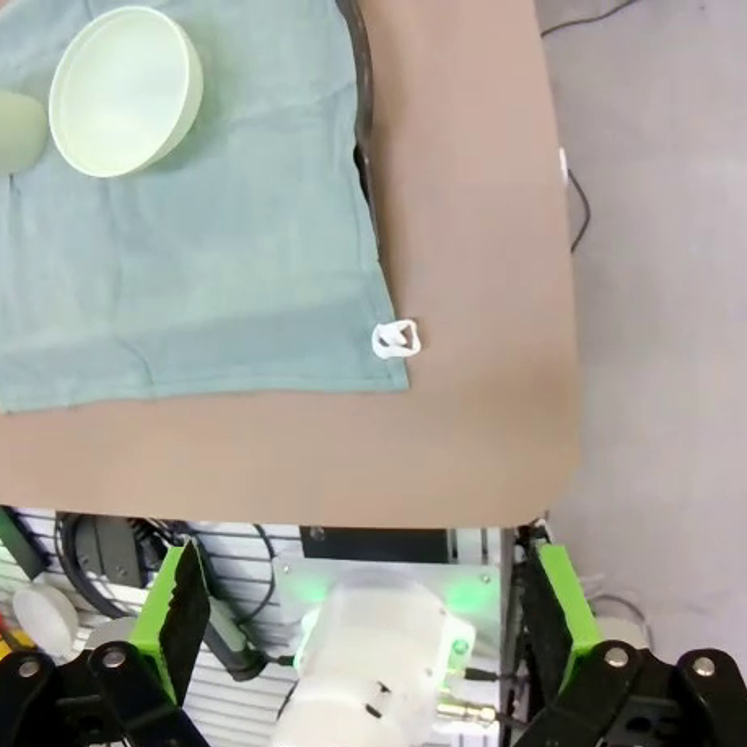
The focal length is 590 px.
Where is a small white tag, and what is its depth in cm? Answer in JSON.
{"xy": [394, 337], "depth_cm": 36.6}
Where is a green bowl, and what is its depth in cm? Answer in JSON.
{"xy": [124, 91], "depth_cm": 33.9}
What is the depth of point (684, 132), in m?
1.018
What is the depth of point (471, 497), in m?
0.388
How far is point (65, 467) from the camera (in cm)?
49.0
